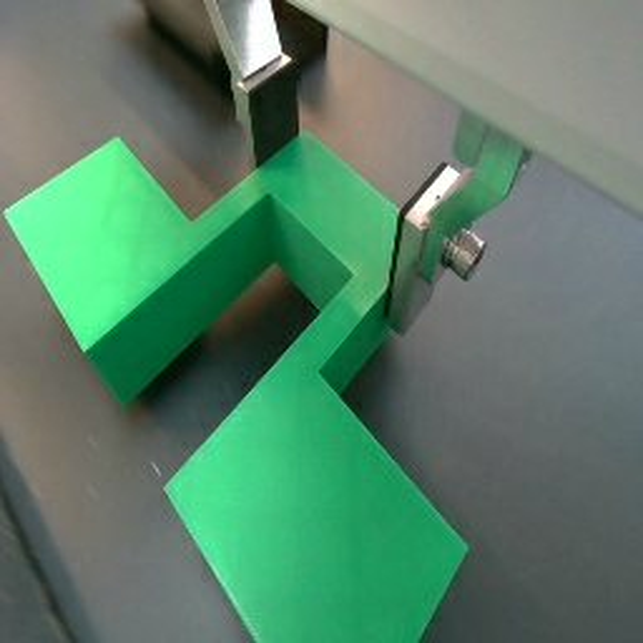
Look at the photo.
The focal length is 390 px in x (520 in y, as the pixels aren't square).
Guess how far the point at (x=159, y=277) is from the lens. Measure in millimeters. about 139 mm
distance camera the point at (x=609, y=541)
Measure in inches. about 5.2 in
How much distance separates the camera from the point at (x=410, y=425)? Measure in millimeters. about 149 mm
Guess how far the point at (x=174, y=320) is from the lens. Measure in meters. about 0.152 m
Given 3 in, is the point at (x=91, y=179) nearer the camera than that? nope
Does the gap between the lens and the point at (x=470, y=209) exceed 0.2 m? nope
